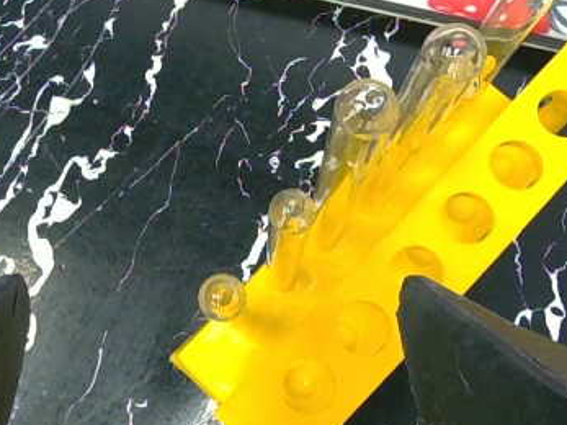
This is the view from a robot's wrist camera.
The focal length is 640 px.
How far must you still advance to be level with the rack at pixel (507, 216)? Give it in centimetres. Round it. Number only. 8
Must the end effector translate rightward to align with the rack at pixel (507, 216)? yes
